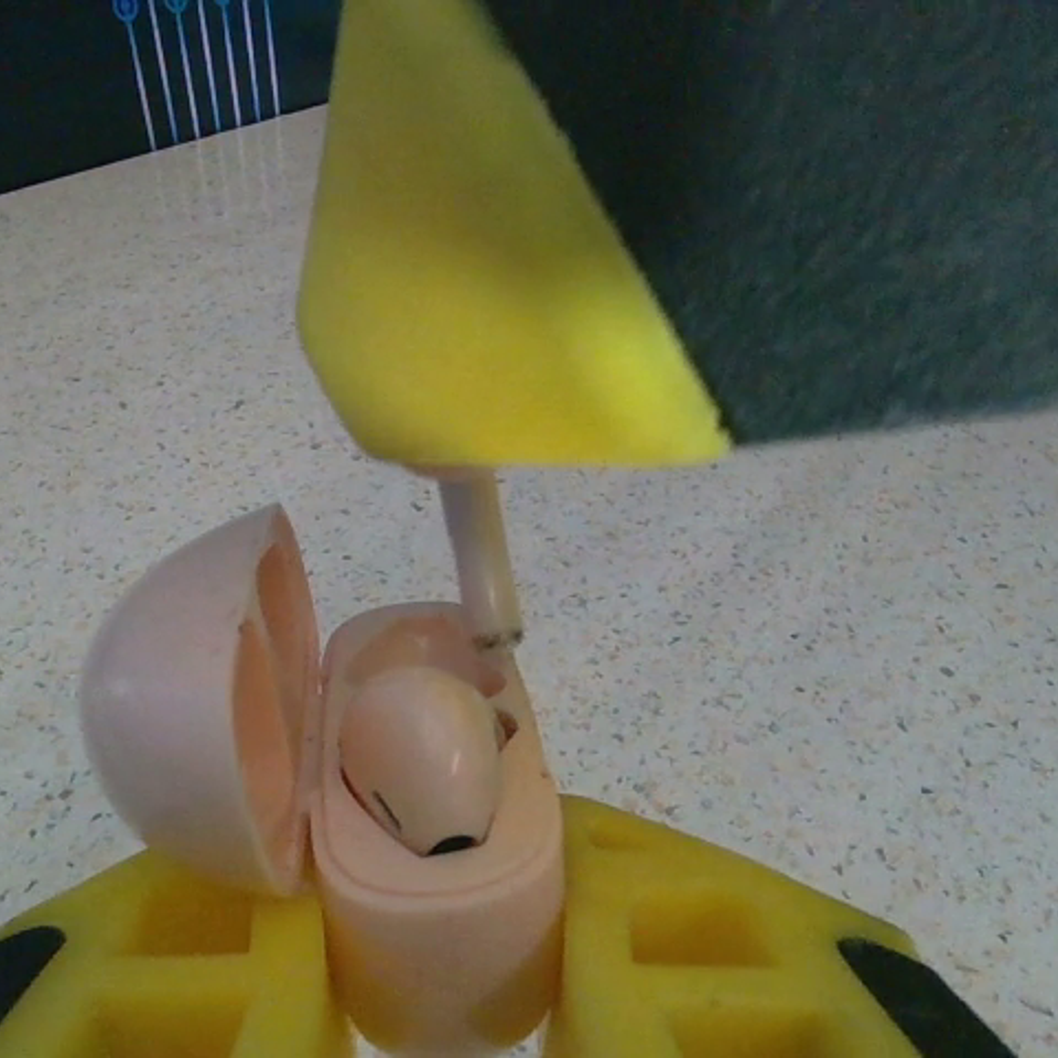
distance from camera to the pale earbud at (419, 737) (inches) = 2.6
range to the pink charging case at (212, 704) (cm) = 5.8
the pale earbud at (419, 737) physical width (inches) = 0.5
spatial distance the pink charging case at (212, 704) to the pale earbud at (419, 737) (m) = 0.016
